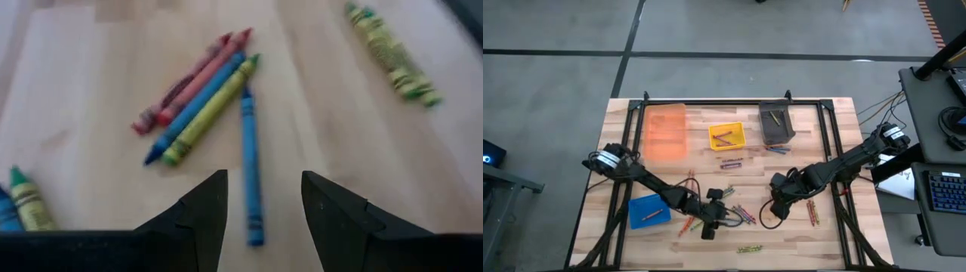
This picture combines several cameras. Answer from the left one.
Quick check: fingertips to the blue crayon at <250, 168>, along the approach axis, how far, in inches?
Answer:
0.8 in
